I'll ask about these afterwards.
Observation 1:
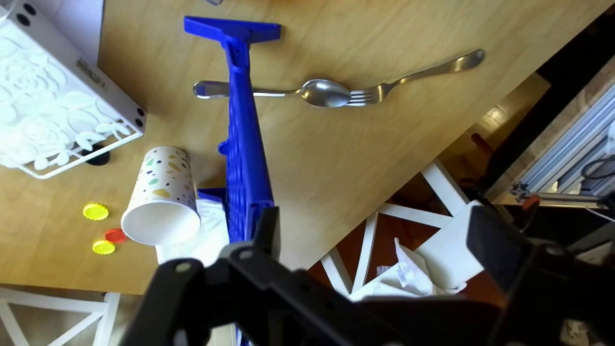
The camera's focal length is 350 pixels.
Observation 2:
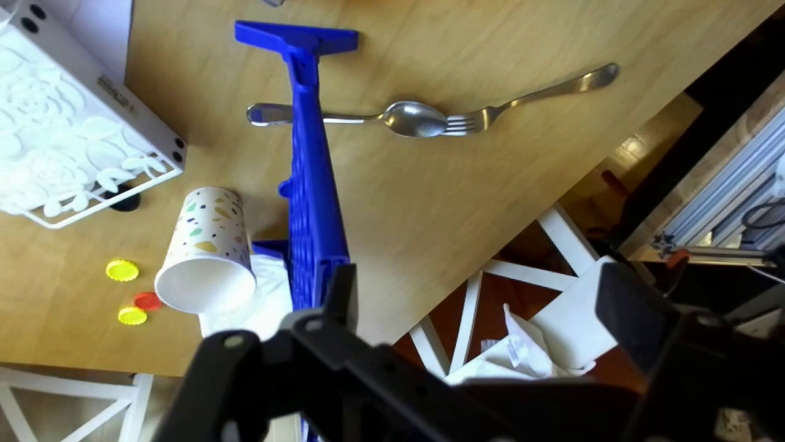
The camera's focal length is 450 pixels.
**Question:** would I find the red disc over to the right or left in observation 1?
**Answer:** left

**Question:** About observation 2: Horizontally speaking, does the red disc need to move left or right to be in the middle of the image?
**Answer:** right

